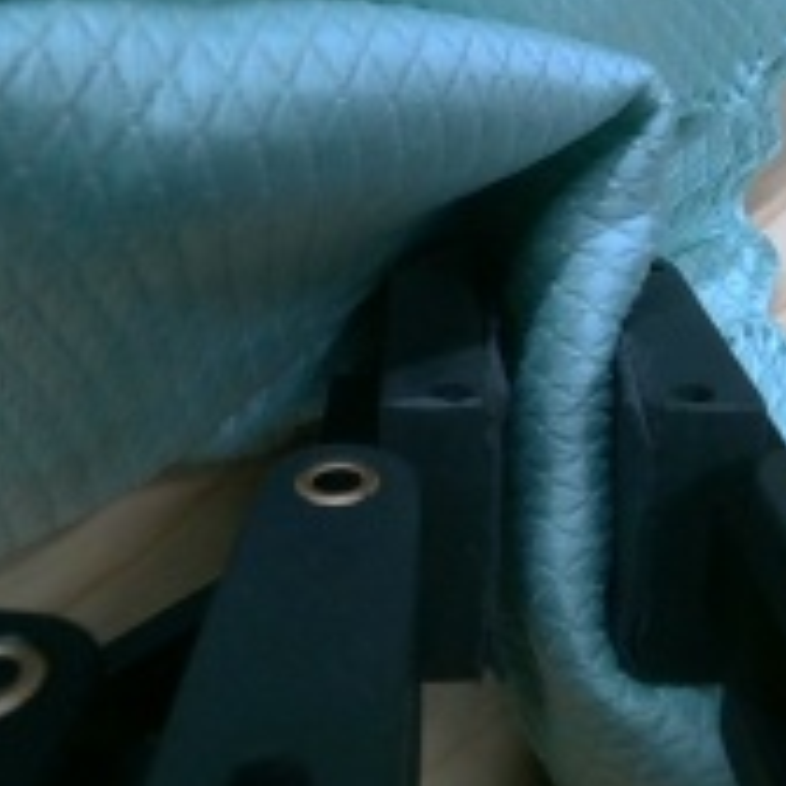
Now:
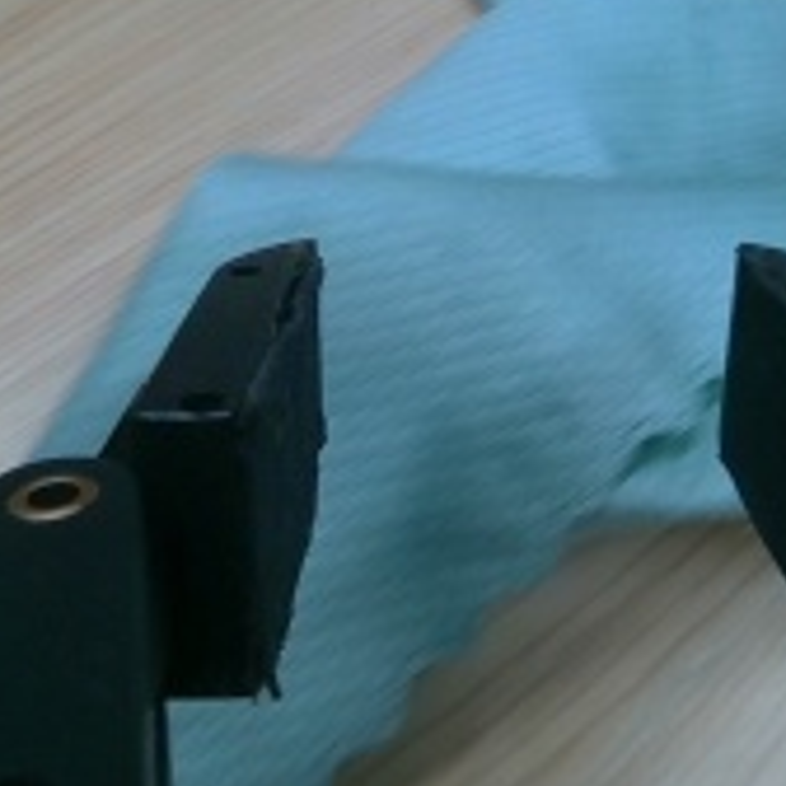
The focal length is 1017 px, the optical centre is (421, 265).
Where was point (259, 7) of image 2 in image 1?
out of view
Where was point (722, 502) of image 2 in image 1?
out of view
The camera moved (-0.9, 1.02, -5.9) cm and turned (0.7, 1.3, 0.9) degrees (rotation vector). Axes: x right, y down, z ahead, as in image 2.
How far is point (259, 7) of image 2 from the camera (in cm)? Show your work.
In image 1: out of view, so can't triangulate
Depth ≈ 20.1 cm
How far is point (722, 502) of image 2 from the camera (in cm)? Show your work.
In image 1: out of view, so can't triangulate
Depth ≈ 13.9 cm
